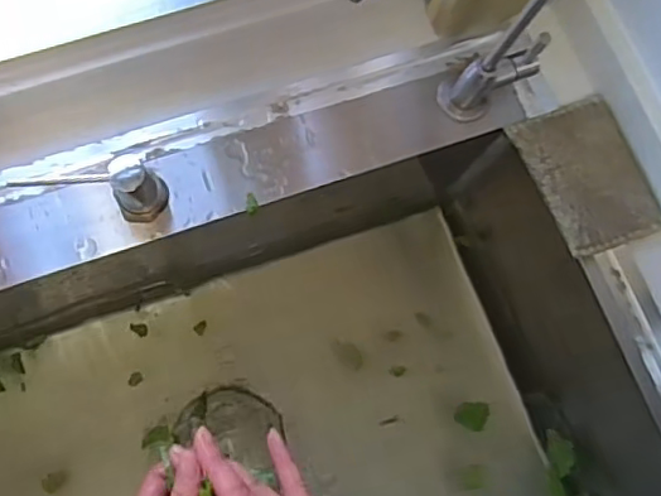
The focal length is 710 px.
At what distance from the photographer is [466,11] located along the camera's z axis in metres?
0.57

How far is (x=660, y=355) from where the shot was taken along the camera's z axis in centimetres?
57.2

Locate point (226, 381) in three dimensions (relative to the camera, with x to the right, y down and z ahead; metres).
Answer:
(-0.101, 0.126, 0.684)

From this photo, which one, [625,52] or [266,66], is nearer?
[625,52]

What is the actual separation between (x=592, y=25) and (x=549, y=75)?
0.07 meters

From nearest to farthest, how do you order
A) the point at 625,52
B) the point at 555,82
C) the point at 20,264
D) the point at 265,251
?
the point at 20,264 → the point at 625,52 → the point at 555,82 → the point at 265,251

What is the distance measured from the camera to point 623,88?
1.894ft

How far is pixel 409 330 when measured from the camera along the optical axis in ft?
2.39

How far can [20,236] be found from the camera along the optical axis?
20.68 inches

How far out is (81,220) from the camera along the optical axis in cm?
53.4

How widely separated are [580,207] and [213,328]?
0.35 metres

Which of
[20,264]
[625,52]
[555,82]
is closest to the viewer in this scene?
[20,264]

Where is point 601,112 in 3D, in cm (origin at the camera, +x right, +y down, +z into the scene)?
(21.7, -11.2, 59.9)

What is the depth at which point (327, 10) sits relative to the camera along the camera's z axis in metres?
0.63

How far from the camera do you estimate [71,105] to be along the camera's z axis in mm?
643

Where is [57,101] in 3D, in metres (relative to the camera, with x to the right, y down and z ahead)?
(-0.258, -0.137, 0.633)

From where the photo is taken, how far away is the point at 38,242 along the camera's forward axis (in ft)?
1.72

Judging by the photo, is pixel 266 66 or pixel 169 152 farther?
pixel 266 66

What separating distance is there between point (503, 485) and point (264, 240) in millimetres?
336

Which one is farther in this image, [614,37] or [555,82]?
[555,82]

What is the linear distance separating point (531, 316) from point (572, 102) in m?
0.21

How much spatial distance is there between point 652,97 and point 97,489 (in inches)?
24.66

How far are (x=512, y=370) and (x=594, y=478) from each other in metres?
0.11
